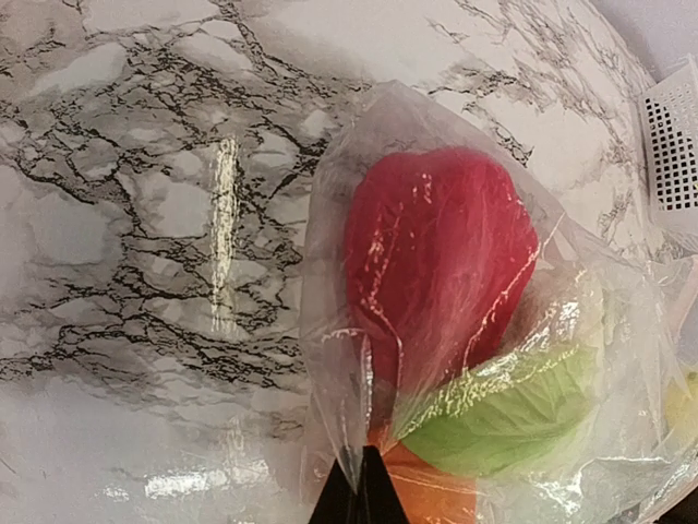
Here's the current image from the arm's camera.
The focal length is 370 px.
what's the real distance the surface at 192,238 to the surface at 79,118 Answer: roughly 6.7cm
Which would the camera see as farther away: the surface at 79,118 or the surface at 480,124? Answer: the surface at 480,124
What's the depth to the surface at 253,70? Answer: roughly 13.7cm
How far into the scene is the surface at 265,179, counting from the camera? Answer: roughly 14.2cm
